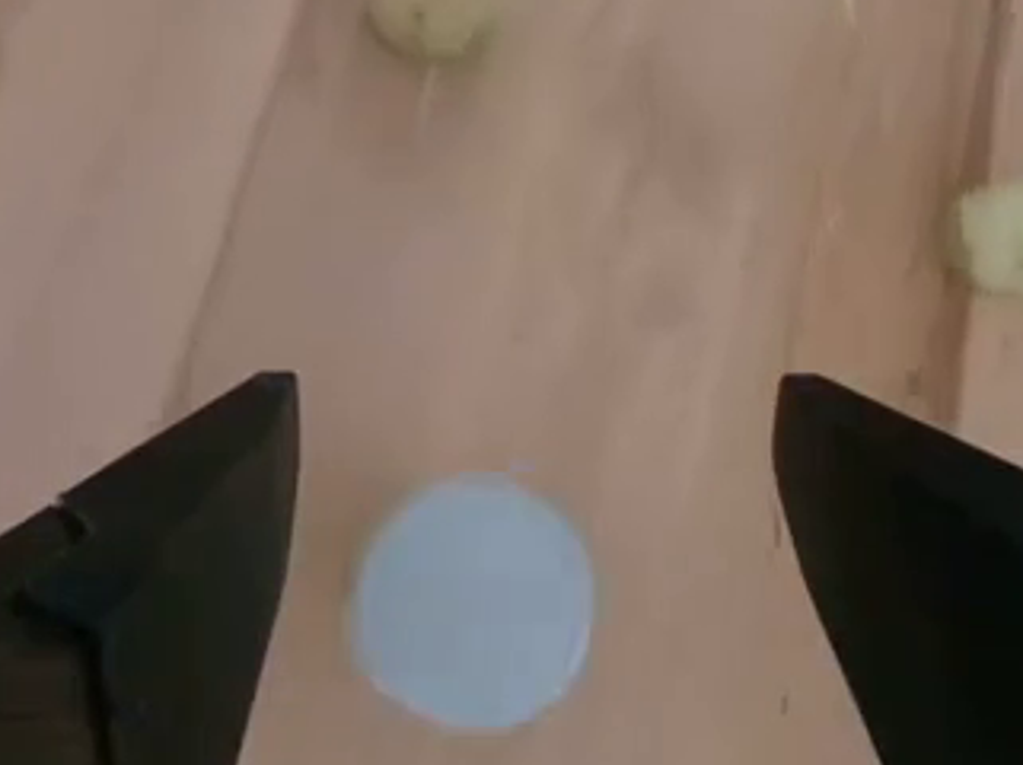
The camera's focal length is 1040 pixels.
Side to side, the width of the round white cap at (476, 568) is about 1.0 in.
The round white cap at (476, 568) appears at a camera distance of 4.5 in.
